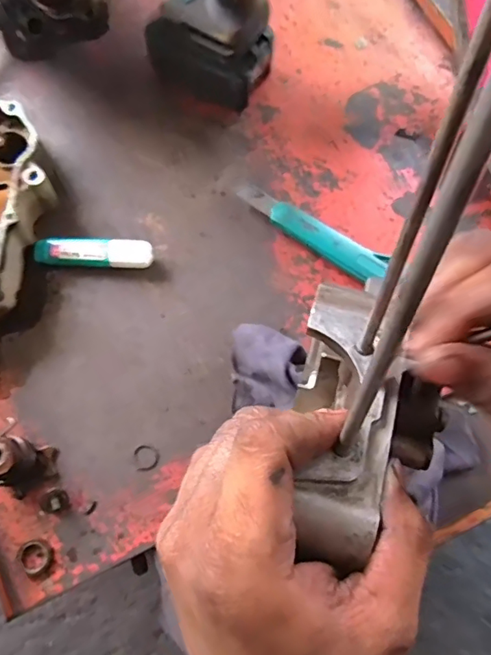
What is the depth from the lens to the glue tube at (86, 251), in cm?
47.3
